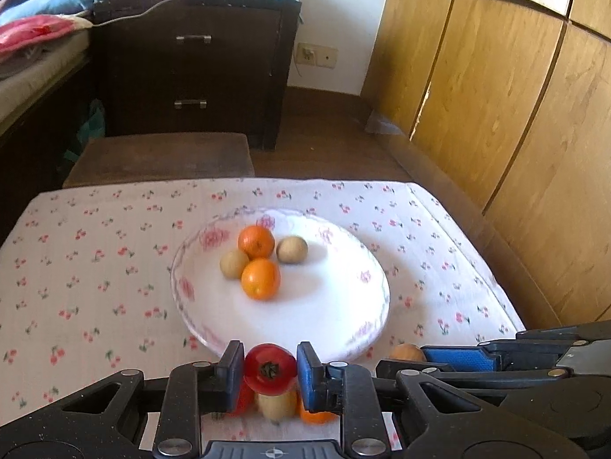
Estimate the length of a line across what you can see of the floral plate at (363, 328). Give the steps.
Actual size ≈ 18.6 cm
Edges: (169, 273), (390, 291)
Size in the image = √((390 - 169)² + (291 - 273)²) = 222 px
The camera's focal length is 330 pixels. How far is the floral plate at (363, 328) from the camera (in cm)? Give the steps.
Distance = focal length · actual size / size in the image = 330 · 18.6 / 222 = 27.6 cm
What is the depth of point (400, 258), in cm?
35.6
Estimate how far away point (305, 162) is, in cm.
100.5
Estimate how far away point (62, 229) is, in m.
0.318
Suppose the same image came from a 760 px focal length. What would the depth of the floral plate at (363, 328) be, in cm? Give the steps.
Distance = focal length · actual size / size in the image = 760 · 18.6 / 222 = 63.7 cm
